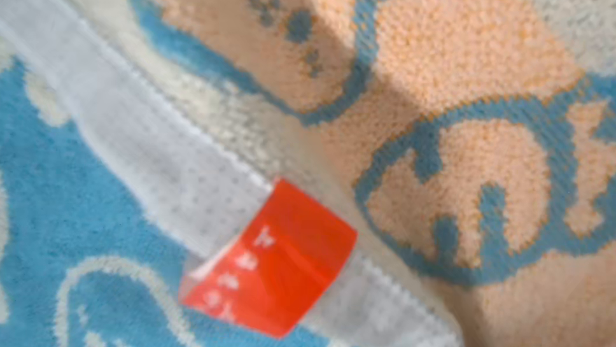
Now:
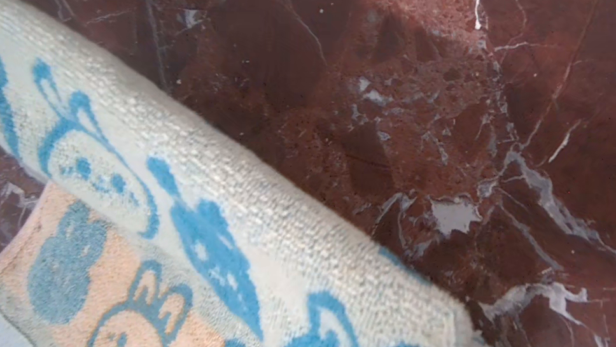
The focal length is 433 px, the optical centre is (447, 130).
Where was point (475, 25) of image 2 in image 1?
out of view
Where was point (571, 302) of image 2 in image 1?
out of view
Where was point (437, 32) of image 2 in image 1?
out of view
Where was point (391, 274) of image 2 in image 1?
moved
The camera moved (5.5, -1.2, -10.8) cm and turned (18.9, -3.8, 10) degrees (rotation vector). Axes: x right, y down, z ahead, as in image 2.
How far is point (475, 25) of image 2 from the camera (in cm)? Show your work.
In image 1: out of view, so can't triangulate
Depth ≈ 19.3 cm
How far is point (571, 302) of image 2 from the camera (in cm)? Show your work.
In image 1: out of view, so can't triangulate
Depth ≈ 17.1 cm
